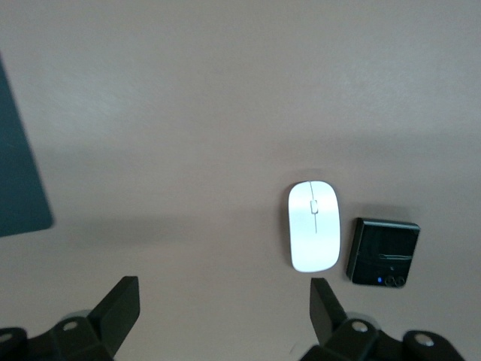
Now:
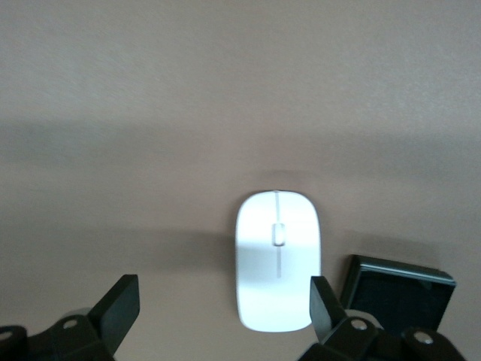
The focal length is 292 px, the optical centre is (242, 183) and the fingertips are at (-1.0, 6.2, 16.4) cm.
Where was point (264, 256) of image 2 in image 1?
[307, 220]
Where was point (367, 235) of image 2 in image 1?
[365, 204]
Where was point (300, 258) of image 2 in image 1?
[327, 220]
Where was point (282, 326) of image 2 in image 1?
[319, 265]
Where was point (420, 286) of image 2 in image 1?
[399, 232]
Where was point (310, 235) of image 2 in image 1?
[332, 206]
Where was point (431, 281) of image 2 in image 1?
[405, 228]
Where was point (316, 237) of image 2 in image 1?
[336, 207]
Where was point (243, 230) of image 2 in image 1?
[293, 206]
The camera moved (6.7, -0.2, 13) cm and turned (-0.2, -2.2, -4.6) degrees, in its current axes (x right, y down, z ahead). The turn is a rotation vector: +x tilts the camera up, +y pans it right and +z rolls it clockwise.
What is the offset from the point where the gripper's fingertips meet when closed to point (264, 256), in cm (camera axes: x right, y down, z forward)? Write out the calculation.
In image 1: (307, 220)
Lens distortion: small
Without the rotation = (307, 220) rotated by (0.2, 2.2, 4.6) degrees = (316, 225)
Parallax in x = 316 - 264 = 52 px
Pixels from centre = 316 - 242 = 74 px
Depth = (focal length * move right - pixels from centre * move ahead) / parallax = (292 * 6.7 - 74 * 13) / 52 = (1956.4 - 962) / 52 = 994.4 / 52 = 19.1 cm
Right of the camera = (x - centre x) * depth / focal length = (264 - 242) * 19.1 / 292 = 1.4 cm
Down from the camera = (y - centre y) * depth / focal length = (256 - 183) * 19.1 / 292 = 4.8 cm
Offset = (right, down, depth) - fingertips = (1.4, 4.8, 19.1) - (-1.0, 6.2, 16.4) = (2.4, -1.4, 2.7) cm
Would the fingertips close on that exact spot? no
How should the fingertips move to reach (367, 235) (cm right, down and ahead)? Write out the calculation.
In image 1: (365, 204)
Lens distortion: small
Without the rotation = (365, 204) rotated by (0.2, 2.2, 4.6) degrees = (376, 214)
Parallax in y = 214 - 235 = -21 px
Pixels from centre = 214 - 183 = 31 px
Depth = (focal length * move down - pixels from centre * move ahead) / parallax = (292 * (-0.2) - 31 * 13) / (-21) = (-58.4 - 403) / (-21) = -461.4 / (-21) = 22.0 cm
Right of the camera = (x - centre x) * depth / focal length = (367 - 242) * 22.0 / 292 = 9.4 cm
Down from the camera = (y - centre y) * depth / focal length = (235 - 183) * 22.0 / 292 = 3.9 cm
Offset = (right, down, depth) - fingertips = (9.4, 3.9, 22.0) - (-1.0, 6.2, 16.4) = (10.4, -2.3, 5.6) cm
Would the fingertips close on that exact spot? no
